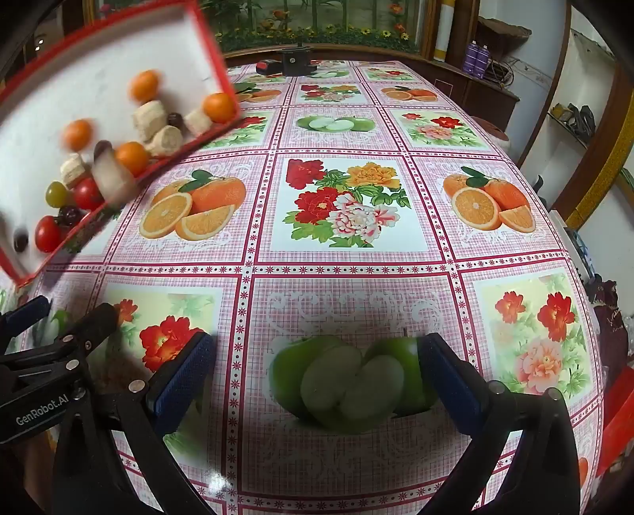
Estimate how far from the lens the surface at (x=241, y=441) is.
3.3 inches
is the camera less than 2.9 inches away from the surface at (x=365, y=358)
no
Give the 3D distance separating the surface at (x=241, y=441) and the surface at (x=168, y=332).
2.7 inches
What's the camera depth reading for the surface at (x=317, y=115)?
9.6 inches
Find the distance between the surface at (x=499, y=292) and the camera.
4.6 inches
Tell me which of the surface at (x=182, y=97) and the surface at (x=218, y=401) sits nearer to the lens.
the surface at (x=218, y=401)
Distance from the surface at (x=317, y=115) to the surface at (x=365, y=358)?
10.1 inches
